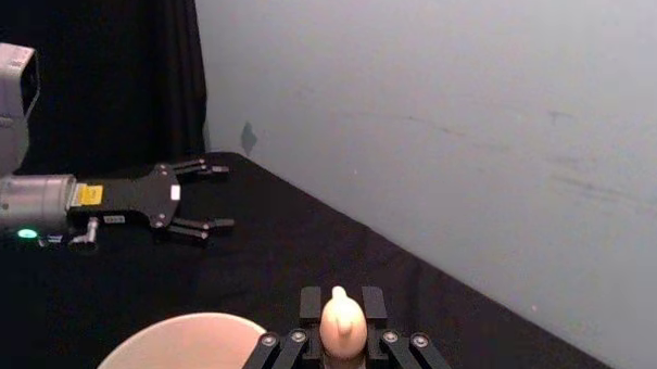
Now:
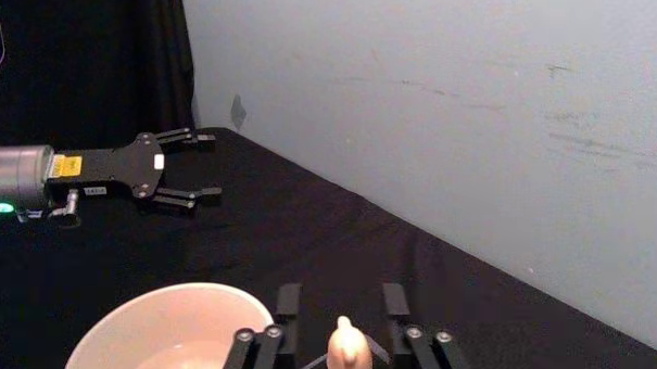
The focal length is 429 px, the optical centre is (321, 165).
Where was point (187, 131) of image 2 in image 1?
[202, 163]
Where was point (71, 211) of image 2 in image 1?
[91, 238]
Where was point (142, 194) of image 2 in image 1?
[159, 224]
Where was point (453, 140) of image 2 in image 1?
[458, 177]
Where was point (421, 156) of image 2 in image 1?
[427, 191]
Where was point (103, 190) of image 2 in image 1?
[122, 219]
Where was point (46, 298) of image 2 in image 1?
[61, 321]
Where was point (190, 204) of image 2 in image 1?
[204, 235]
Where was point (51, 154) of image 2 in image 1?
[74, 183]
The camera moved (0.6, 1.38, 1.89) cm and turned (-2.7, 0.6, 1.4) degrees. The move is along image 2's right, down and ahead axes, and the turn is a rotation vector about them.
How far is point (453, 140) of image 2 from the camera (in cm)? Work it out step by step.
Match in image 1: (458, 177)
Lens distortion: small
Corrected for the turn = (458, 177) rotated by (2.7, -0.6, -1.4) degrees = (453, 153)
Disparity in y = 153 - 140 = 13 px
Pixels from centre = 153 - 165 = -12 px
Depth = (focal length * move down - pixels from centre * move ahead) / disparity = (429 * 1.38 - (-12) * 1.89) / 13 = (592.02 - (-22.68)) / 13 = 614.7 / 13 = 47.3 cm
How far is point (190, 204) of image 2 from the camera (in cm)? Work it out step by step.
Match in image 1: (204, 235)
Lens distortion: small
Corrected for the turn = (204, 235) rotated by (2.7, -0.6, -1.4) degrees = (201, 217)
Disparity in y = 217 - 204 = 13 px
Pixels from centre = 217 - 165 = 52 px
Depth = (focal length * move down - pixels from centre * move ahead) / disparity = (429 * 1.38 - 52 * 1.89) / 13 = (592.02 - 98.28) / 13 = 493.74 / 13 = 38.0 cm
